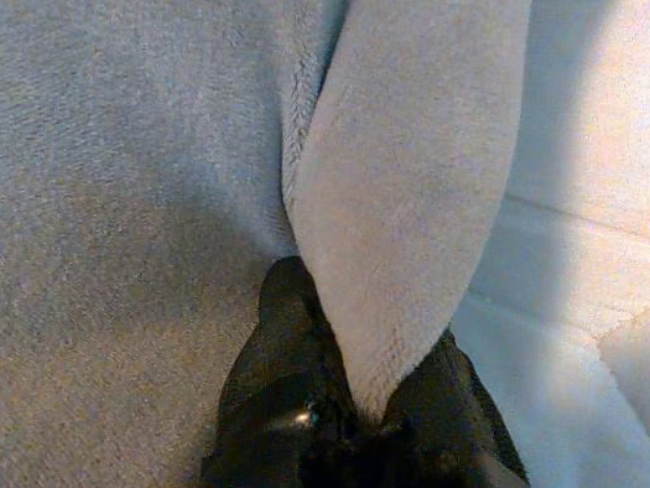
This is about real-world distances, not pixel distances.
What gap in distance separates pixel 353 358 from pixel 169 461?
0.03 m

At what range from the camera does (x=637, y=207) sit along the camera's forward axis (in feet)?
0.45

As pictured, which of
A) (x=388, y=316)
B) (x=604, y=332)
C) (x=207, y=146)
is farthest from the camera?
(x=604, y=332)

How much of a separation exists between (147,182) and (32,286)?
0.076 feet

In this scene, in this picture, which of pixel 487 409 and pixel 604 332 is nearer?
pixel 487 409

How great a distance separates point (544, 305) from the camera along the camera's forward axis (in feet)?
0.44

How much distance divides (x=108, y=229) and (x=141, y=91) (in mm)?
23

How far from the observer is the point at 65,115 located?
0.07 m

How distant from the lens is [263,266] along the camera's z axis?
90 mm

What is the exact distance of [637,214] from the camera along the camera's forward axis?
0.14 meters

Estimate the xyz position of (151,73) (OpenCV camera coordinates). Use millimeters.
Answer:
(-28, -27, 80)

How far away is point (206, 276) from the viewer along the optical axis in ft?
0.29

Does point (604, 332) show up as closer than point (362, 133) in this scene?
No

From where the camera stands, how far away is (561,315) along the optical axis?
0.13m

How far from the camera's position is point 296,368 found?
0.06 metres

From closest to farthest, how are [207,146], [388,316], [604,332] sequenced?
[388,316], [207,146], [604,332]

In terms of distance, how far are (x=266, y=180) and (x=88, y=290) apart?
0.111 ft

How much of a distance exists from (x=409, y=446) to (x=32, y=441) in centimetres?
5.0

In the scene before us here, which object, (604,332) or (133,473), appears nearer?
(133,473)

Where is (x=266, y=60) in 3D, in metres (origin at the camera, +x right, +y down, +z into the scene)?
(-0.010, -0.031, 0.085)

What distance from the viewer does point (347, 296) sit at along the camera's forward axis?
0.07 meters

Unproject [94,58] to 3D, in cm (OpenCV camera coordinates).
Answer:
(-3.5, -2.8, 7.6)
